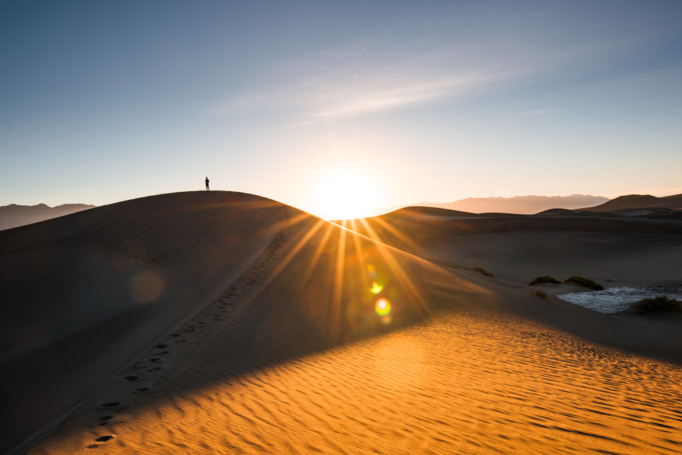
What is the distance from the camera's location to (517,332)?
31.6ft

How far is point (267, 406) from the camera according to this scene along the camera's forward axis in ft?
15.8

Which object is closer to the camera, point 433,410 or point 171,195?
point 433,410

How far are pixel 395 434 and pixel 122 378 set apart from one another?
4.43 metres

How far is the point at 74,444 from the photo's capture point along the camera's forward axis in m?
3.91

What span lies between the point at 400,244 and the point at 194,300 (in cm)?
2950

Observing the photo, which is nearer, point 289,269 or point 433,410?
point 433,410

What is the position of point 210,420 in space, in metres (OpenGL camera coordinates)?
(-1.57, -2.32, -4.43)

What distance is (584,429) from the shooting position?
4359mm

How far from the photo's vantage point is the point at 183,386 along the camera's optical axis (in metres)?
5.48

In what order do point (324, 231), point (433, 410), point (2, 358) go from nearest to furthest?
point (433, 410) < point (2, 358) < point (324, 231)

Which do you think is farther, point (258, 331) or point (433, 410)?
point (258, 331)

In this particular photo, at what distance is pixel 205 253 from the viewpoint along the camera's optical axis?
16.3 metres

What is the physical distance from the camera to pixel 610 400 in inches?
211

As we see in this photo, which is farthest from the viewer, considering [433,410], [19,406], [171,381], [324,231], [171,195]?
[171,195]

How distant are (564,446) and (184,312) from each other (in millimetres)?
9084

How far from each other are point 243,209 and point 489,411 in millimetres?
19111

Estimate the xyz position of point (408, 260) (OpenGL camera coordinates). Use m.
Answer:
(3.20, -1.55, -17.45)

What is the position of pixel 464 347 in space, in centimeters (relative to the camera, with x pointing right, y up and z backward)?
(269, -261, -802)

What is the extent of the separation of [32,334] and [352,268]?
34.1ft

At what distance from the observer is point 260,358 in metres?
6.77

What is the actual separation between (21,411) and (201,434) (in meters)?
4.90

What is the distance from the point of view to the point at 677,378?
6914mm
